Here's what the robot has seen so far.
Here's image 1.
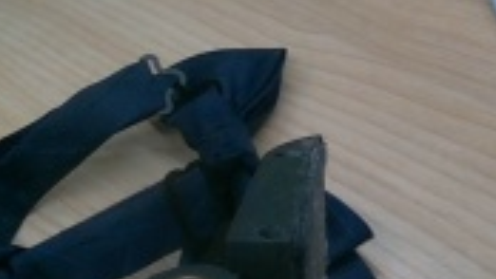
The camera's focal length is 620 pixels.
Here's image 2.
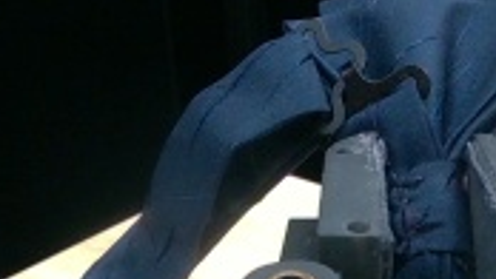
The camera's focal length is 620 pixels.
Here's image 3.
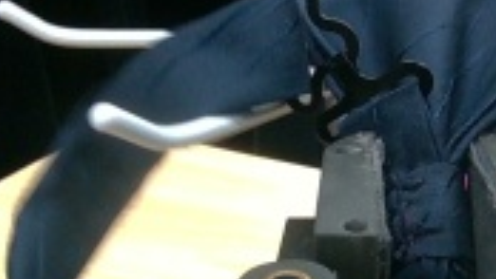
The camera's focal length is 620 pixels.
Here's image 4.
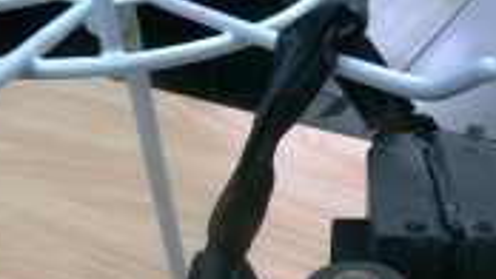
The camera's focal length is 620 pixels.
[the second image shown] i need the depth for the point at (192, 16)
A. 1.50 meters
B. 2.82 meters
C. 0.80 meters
A
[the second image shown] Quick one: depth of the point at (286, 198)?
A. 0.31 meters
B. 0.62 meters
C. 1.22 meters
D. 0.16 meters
B
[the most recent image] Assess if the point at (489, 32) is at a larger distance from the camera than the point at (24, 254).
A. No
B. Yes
B
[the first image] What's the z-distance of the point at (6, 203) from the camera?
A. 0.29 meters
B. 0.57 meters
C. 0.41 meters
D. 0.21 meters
D
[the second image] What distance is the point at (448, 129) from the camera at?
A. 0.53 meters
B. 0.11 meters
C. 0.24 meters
B
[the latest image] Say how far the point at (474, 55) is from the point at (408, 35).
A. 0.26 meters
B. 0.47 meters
A
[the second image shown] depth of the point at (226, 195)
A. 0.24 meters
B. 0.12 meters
B
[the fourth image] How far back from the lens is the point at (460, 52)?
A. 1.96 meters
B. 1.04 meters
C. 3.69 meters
A
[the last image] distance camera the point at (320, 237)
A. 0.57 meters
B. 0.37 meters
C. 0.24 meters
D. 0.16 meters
B
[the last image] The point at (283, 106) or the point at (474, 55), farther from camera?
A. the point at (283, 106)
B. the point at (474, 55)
B
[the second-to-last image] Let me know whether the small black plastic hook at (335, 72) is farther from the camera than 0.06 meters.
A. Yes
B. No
A
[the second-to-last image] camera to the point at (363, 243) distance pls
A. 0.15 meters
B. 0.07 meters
B
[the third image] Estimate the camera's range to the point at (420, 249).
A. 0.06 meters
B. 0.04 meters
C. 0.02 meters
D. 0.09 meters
D
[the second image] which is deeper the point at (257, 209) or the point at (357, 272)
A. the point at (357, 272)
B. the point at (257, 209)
B
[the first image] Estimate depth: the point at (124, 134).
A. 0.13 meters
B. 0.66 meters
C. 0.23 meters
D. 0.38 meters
C
